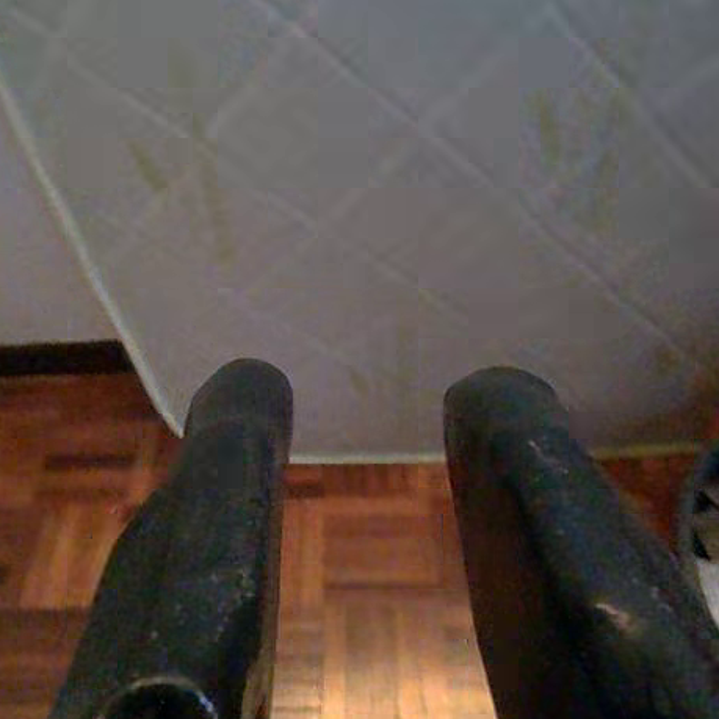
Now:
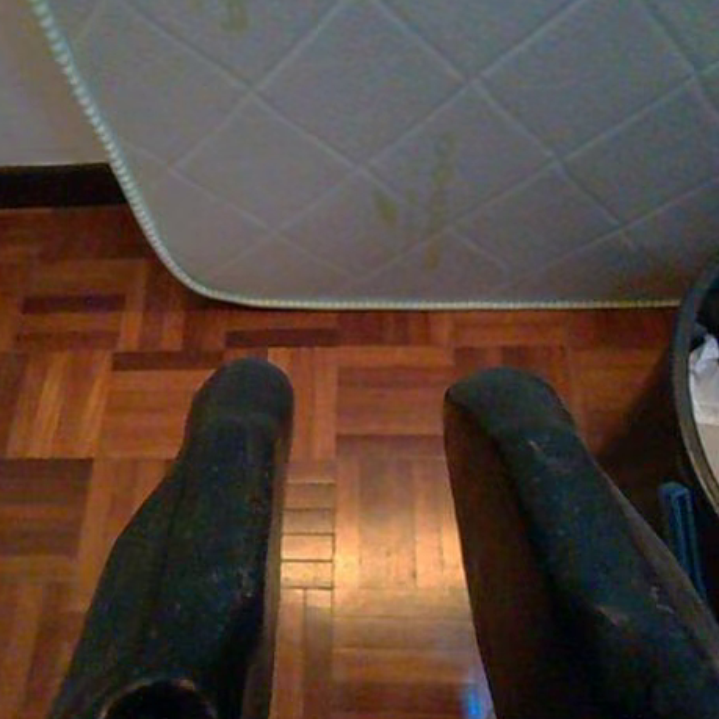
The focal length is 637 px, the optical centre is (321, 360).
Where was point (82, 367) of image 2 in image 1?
[92, 521]
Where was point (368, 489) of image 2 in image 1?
[354, 637]
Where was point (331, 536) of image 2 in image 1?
[319, 683]
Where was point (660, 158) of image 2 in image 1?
[585, 338]
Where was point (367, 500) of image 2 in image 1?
[353, 647]
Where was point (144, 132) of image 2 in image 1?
[154, 327]
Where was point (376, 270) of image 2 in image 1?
[356, 430]
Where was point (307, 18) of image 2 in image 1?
[281, 246]
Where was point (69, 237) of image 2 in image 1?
[89, 401]
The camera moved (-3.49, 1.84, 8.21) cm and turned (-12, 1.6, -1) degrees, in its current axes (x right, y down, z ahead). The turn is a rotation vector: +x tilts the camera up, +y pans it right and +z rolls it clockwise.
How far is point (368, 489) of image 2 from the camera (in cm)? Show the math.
Match in image 1: (354, 637)
Lens distortion: small
With the camera's turn undone = (354, 637) rotated by (12, -1.6, 1) degrees = (331, 490)
Parallax in x = 331 - 368 = -37 px
Pixels from centre = 331 - 321 = 10 px
Depth = (focal length * move right - pixels from centre * move ahead) / parallax = (637 * (-3.49) - 10 * 8.21) / (-37) = (-2223.13 - 82.1) / (-37) = -2305.23 / (-37) = 62.3 cm
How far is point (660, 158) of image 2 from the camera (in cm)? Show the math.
Match in image 1: (585, 338)
Lens distortion: small
With the camera's turn undone = (585, 338) rotated by (12, -1.6, 1) degrees = (573, 207)
Parallax in x = 573 - 660 = -87 px
Pixels from centre = 573 - 321 = 252 px
Depth = (focal length * move right - pixels from centre * move ahead) / parallax = (637 * (-3.49) - 252 * 8.21) / (-87) = (-2223.13 - 2068.92) / (-87) = -4292.05 / (-87) = 49.3 cm
